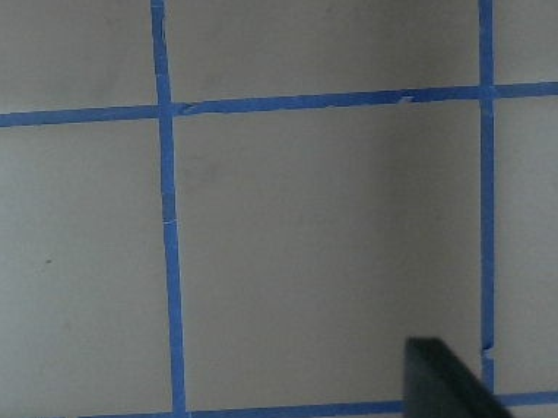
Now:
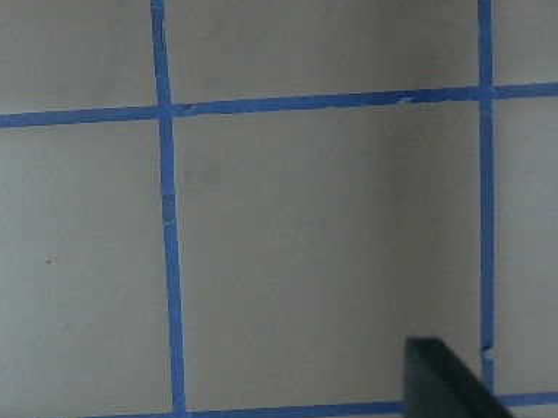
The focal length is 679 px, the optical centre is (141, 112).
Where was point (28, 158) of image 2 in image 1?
[28, 157]
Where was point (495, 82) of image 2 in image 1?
[497, 81]
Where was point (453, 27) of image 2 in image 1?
[454, 25]
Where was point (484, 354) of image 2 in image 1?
[484, 354]
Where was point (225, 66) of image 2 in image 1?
[225, 65]
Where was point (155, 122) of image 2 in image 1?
[155, 121]
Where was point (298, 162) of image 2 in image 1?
[299, 162]
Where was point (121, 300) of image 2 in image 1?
[121, 299]
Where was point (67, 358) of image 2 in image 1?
[67, 358]
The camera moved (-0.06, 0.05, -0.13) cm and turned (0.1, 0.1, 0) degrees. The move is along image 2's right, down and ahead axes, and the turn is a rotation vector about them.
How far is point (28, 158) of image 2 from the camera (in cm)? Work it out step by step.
Match in image 1: (28, 157)
Lens distortion: small
Corrected for the turn = (28, 157) rotated by (-0.1, -0.1, 0) degrees = (27, 158)
Parallax in x = 27 - 28 = -1 px, too small to triangulate
Depth ≈ 51.1 cm
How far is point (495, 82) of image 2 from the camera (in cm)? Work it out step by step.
Match in image 1: (497, 81)
Lens distortion: small
Corrected for the turn = (497, 81) rotated by (-0.1, -0.1, 0) degrees = (495, 82)
Parallax in x = 495 - 495 = 0 px, too small to triangulate
Depth ≈ 50.2 cm
